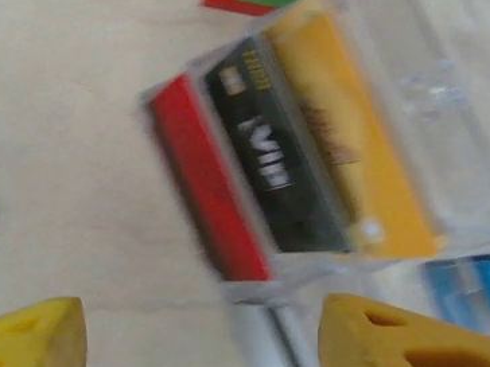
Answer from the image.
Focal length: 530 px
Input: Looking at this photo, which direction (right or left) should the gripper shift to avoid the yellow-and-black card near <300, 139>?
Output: left
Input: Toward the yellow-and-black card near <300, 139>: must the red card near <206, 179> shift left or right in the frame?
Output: right
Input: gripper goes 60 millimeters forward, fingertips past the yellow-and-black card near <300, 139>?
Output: nope
